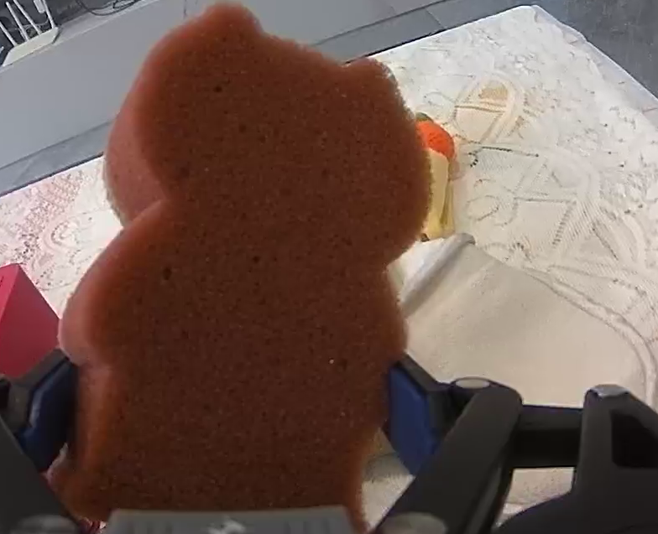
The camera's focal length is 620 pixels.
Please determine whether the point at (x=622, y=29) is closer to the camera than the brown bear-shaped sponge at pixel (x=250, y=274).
no

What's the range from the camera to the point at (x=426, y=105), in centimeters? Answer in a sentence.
Measured from the camera, the point at (x=426, y=105) is 52.3 centimeters away.

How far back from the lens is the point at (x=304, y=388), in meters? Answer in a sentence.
The point at (x=304, y=388) lies at roughly 0.105 meters from the camera.

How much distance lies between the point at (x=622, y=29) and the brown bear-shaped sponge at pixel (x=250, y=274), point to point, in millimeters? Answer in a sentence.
Going straight from the point at (x=622, y=29) to the brown bear-shaped sponge at pixel (x=250, y=274) covers 1472 millimeters.

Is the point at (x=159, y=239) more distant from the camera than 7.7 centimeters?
yes

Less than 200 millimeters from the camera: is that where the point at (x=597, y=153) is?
no

